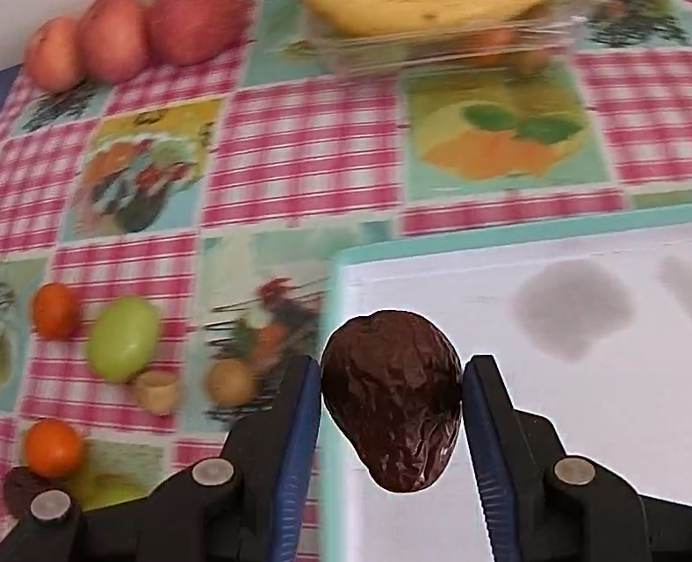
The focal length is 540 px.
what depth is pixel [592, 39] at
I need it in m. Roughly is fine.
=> Seen from the camera, pixel [592, 39] lies at a depth of 0.33 meters.
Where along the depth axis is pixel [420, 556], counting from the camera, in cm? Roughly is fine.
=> From the viewpoint of this photo, pixel [420, 556] is 21 centimeters away.
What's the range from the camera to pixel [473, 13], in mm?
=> From where the picture was taken, pixel [473, 13] is about 279 millimeters away.
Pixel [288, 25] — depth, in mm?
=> From where the picture was taken, pixel [288, 25] is about 402 millimeters away.
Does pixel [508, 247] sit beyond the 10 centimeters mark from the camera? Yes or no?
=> yes
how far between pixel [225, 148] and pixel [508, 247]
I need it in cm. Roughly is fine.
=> The distance separating pixel [225, 148] and pixel [508, 247] is roughly 20 centimeters.
